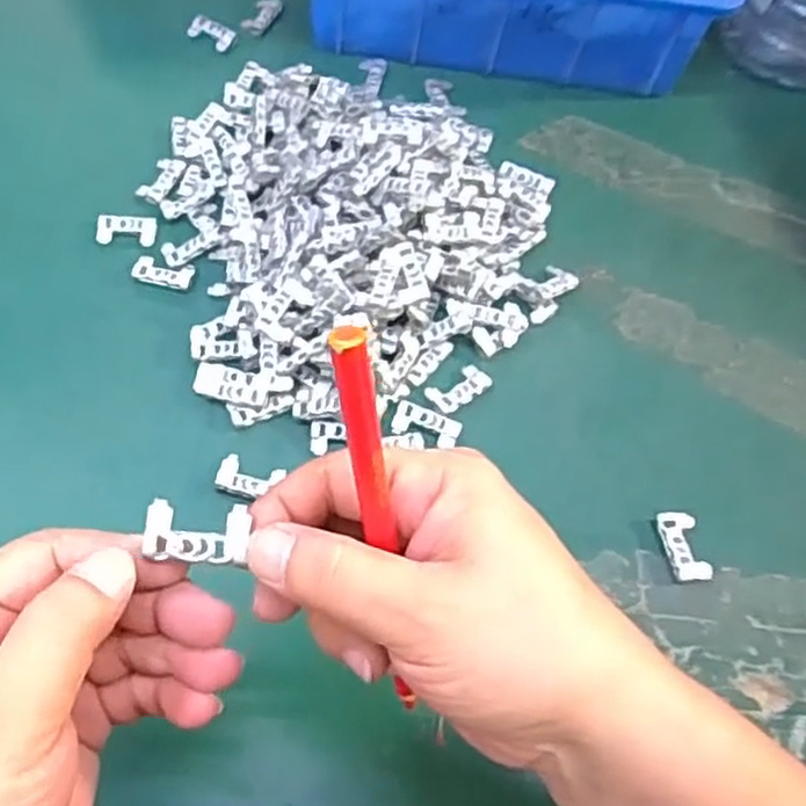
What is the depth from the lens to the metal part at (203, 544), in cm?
23.6
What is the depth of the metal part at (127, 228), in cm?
43.4
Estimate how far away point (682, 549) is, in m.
0.353
